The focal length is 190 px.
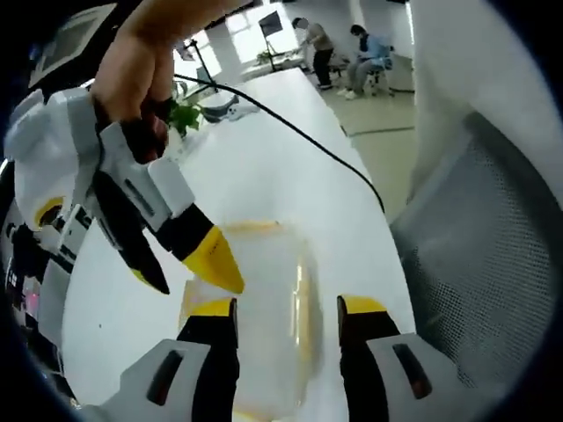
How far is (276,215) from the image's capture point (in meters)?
0.275

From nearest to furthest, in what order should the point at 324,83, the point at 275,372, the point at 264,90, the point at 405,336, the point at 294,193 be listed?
the point at 405,336 → the point at 275,372 → the point at 294,193 → the point at 264,90 → the point at 324,83

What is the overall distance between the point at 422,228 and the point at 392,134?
6.297ft

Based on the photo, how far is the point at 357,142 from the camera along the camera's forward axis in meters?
1.647

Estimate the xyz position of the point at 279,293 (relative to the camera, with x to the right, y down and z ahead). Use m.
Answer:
(-0.008, 0.093, 0.201)

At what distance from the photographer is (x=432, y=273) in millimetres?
156

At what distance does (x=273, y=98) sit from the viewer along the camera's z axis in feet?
2.272

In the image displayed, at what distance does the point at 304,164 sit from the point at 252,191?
0.352 feet

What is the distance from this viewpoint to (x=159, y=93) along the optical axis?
0.096m

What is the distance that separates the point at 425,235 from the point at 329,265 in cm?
12.3

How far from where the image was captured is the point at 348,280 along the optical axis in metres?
0.190

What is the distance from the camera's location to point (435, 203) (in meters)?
0.153

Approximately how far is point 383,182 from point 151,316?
58.67 inches

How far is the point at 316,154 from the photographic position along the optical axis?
348mm

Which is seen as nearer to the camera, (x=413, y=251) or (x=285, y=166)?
(x=413, y=251)

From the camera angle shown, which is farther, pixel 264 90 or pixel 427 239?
pixel 264 90

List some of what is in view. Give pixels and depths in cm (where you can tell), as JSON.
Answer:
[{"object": "black cable", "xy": [291, 126]}, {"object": "white worktop", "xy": [281, 176], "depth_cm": 32.9}]

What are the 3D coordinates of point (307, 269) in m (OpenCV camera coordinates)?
(0.025, 0.067, 0.212)
